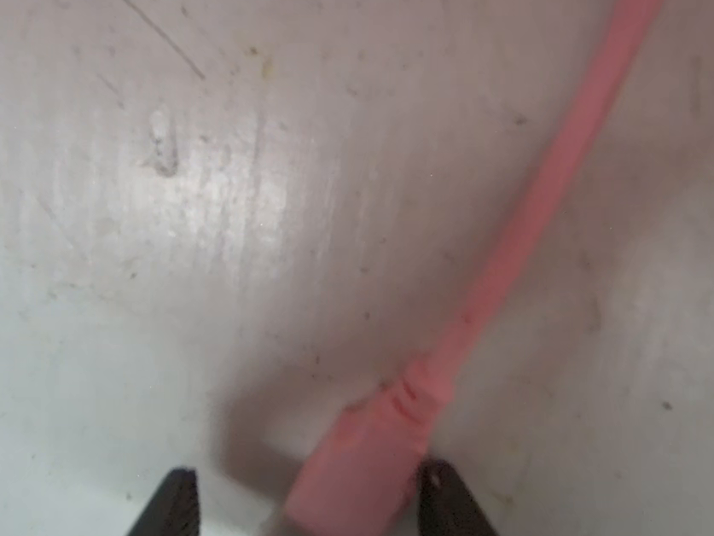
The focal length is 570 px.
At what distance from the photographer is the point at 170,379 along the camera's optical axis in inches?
4.10

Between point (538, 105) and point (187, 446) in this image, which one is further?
point (187, 446)

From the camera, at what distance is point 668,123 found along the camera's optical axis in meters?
0.074

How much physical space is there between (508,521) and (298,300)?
0.049 metres

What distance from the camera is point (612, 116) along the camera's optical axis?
0.075m

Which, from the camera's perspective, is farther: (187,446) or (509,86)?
(187,446)

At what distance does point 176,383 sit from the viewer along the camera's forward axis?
4.11 inches

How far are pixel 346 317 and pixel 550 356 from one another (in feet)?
0.100

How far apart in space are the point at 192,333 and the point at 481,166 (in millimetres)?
55

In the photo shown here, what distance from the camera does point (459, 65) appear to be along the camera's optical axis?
7.5cm

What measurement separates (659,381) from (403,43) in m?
0.058

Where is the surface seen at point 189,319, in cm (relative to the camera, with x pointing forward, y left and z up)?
(9.8, 2.9, -0.8)

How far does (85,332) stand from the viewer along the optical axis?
0.103 meters

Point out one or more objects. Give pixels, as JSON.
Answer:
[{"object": "pink cable", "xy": [629, 42]}]

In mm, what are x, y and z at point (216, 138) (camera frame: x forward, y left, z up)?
(85, 22, 19)

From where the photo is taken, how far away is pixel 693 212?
79 mm

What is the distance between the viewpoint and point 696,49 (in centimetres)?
7.0
